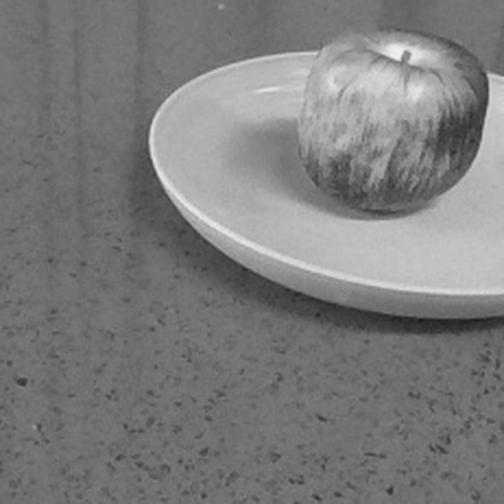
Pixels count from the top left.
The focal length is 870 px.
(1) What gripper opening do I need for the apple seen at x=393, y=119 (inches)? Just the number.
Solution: 2.6
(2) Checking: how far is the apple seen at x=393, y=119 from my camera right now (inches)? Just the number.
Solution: 12.1
